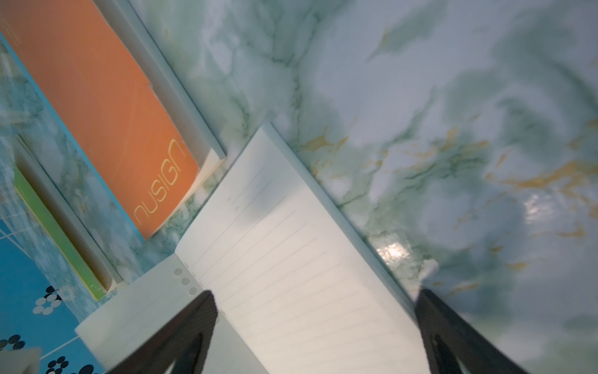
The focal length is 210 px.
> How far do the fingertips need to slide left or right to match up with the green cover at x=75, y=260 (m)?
0.310 meters left.
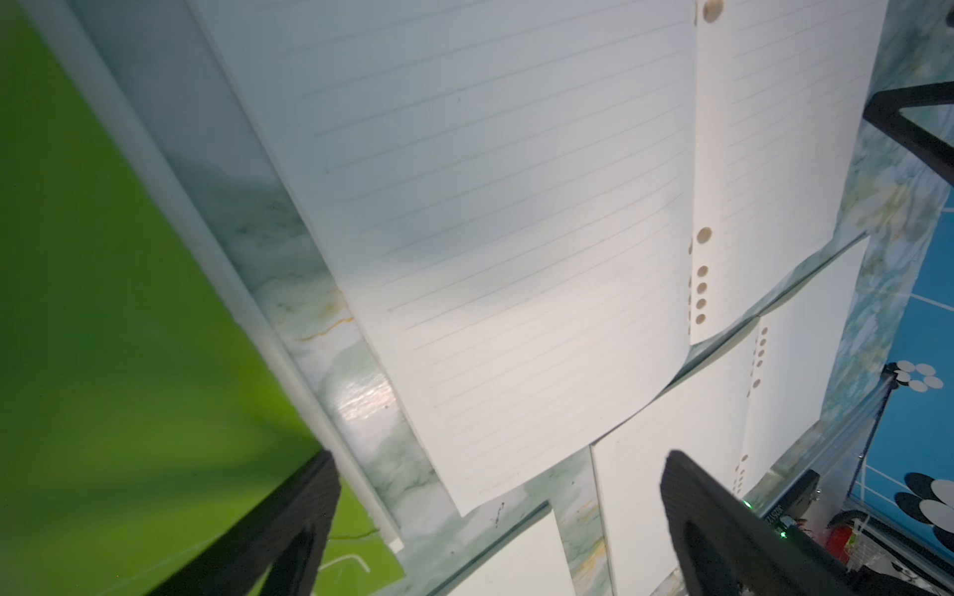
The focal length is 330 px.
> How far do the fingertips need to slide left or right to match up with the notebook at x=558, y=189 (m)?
0.023 meters right.
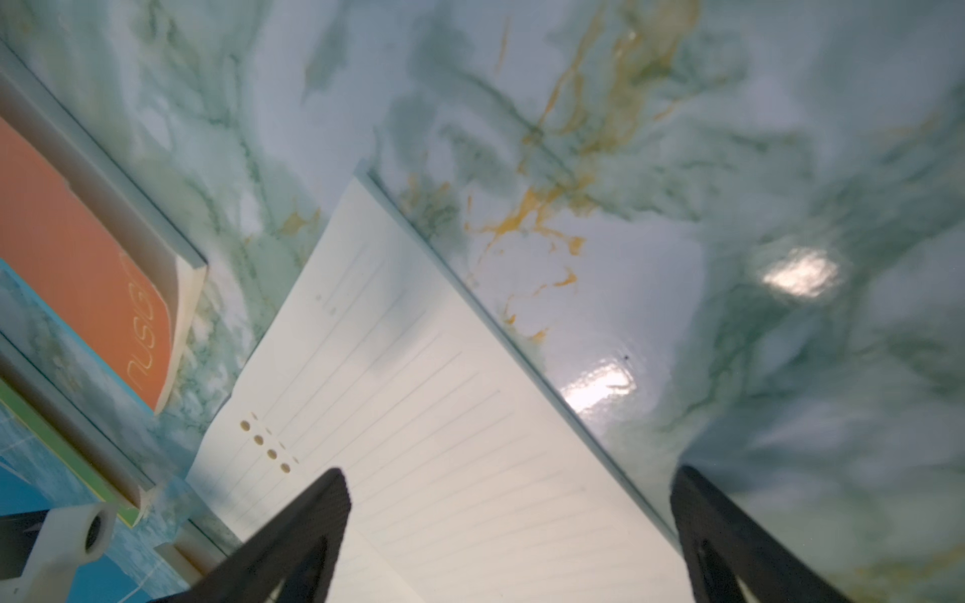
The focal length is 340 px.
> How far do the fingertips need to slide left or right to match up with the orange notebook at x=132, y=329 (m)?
0.182 meters left.
